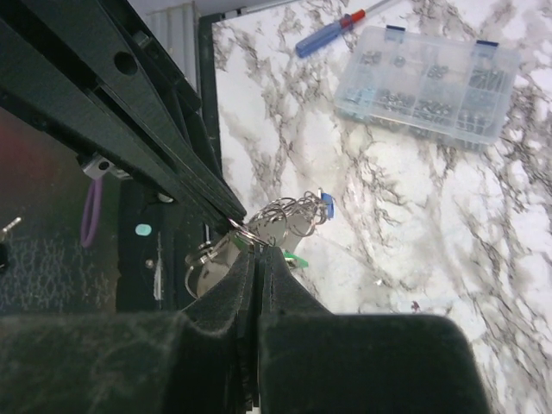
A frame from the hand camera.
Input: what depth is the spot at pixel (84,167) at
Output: 7.4 inches
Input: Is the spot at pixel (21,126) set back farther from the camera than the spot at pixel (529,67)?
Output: yep
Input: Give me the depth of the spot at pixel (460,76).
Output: 16.8 inches
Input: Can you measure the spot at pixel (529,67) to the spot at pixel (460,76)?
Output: 4.4 inches
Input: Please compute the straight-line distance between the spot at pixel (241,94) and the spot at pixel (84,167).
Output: 14.6 inches
